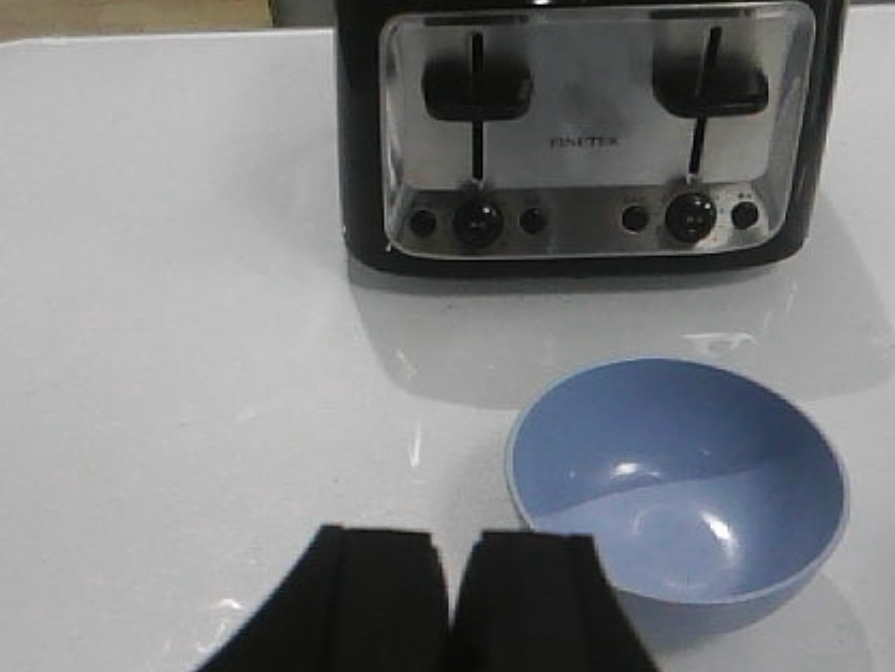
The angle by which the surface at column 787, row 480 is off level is 66 deg.
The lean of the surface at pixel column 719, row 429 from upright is 25 deg.
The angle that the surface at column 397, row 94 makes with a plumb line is 5 deg.
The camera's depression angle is 40 deg.
